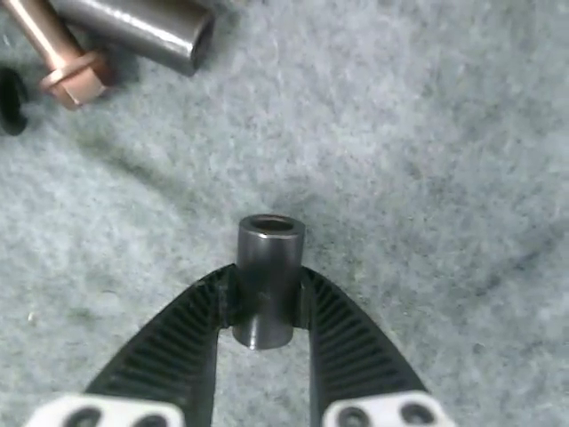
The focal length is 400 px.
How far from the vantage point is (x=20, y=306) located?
12.6 cm

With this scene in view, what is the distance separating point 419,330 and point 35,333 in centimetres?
12.6

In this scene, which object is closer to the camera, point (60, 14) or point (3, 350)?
point (60, 14)

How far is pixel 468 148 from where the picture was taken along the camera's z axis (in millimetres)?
126

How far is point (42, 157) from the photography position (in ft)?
0.388

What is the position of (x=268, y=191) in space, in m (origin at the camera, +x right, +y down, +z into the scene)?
(-0.008, -0.007, 0.125)

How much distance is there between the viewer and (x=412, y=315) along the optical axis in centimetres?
13.5

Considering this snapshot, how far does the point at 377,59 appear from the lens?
0.391 feet

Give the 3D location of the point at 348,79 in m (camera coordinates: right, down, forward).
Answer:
(0.017, -0.040, 0.120)

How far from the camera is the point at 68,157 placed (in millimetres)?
119

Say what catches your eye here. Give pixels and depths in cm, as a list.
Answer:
- held sleeve [270,248]: 10.7 cm

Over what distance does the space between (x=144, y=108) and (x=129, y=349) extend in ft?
0.222

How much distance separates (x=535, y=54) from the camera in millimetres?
122

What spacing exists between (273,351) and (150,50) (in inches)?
3.88

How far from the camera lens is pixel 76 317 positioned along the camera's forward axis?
128mm

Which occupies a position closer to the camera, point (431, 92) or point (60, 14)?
point (60, 14)

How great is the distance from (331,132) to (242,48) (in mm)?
35

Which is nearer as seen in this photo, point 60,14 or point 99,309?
point 60,14
